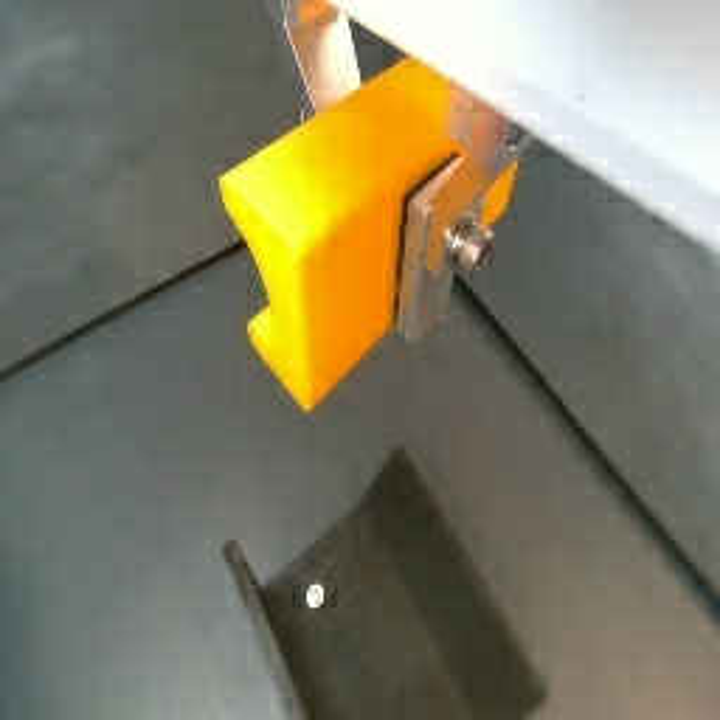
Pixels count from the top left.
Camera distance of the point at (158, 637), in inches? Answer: approximately 9.9 in
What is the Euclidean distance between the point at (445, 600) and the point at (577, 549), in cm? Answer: approximately 9.6 cm
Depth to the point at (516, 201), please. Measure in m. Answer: approximately 0.333 m
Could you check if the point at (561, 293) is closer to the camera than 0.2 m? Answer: nope
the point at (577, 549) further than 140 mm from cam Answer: yep
